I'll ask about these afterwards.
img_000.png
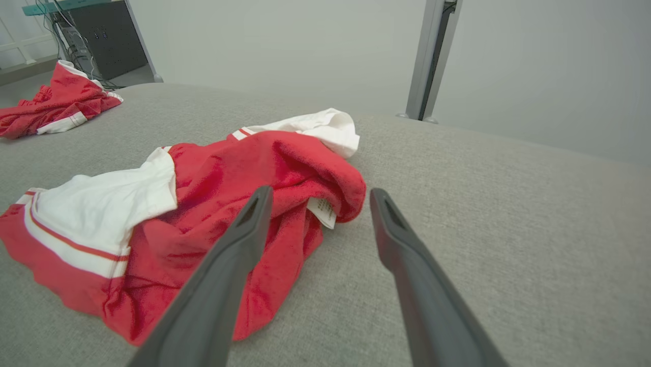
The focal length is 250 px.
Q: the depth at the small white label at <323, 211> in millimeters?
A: That's 163 mm.
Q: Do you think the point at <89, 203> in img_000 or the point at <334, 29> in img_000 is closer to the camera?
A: The point at <89, 203> in img_000, by the look of it.
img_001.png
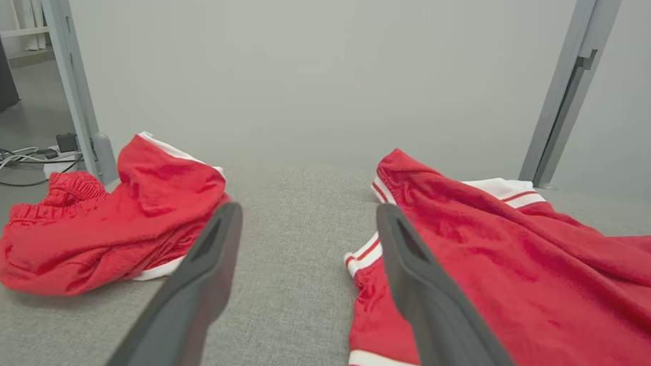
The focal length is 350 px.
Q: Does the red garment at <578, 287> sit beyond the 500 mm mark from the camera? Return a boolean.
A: False
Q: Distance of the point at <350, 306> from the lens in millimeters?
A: Its depth is about 243 mm.
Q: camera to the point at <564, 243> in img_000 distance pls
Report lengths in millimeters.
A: 180 mm or so.
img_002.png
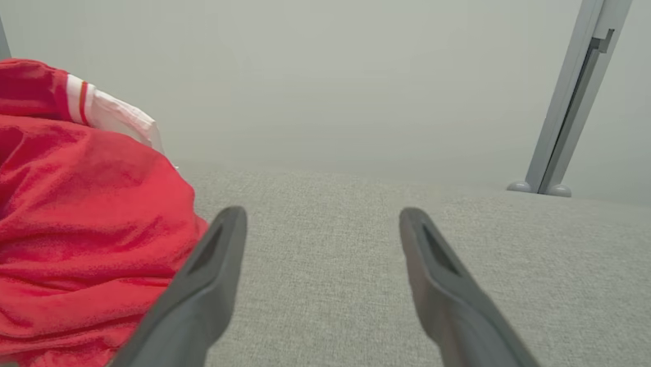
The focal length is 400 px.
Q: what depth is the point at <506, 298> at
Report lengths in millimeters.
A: The camera is 265 mm from the point at <506, 298>.
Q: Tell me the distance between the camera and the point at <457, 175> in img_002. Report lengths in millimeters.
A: Close to 717 mm.
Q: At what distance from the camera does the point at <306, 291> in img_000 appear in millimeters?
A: Its depth is about 158 mm.
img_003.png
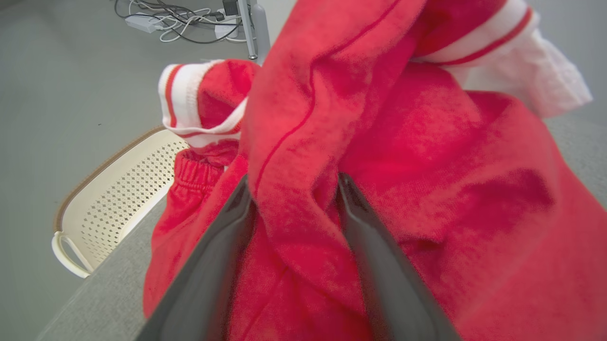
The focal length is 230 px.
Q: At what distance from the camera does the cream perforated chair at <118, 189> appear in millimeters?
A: Around 457 mm.
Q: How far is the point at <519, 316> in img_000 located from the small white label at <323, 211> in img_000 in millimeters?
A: I get 133 mm.
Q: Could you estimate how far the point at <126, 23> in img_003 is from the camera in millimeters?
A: I'd estimate 1187 mm.
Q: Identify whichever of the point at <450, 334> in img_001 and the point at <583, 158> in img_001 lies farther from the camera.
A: The point at <583, 158> in img_001 is the more distant one.
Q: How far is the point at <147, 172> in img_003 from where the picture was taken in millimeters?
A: It's 483 mm away.
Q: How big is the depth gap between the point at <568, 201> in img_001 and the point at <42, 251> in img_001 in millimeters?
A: Approximately 167 mm.
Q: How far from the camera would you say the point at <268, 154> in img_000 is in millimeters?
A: Somewhere near 156 mm.
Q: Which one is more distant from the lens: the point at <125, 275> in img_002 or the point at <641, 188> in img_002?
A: That would be the point at <641, 188> in img_002.
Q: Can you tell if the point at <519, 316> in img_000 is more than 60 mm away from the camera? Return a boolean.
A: True
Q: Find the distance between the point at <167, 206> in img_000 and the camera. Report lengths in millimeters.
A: Maybe 166 mm.
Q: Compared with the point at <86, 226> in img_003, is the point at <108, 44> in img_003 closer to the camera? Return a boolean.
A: False
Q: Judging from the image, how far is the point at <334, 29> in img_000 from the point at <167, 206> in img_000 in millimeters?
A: 588 mm or so.
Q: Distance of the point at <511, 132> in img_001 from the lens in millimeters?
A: That's 682 mm.
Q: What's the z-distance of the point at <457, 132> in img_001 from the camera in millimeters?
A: Around 700 mm.
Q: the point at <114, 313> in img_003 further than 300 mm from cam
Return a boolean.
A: False
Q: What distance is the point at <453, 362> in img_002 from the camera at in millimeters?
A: About 70 mm.
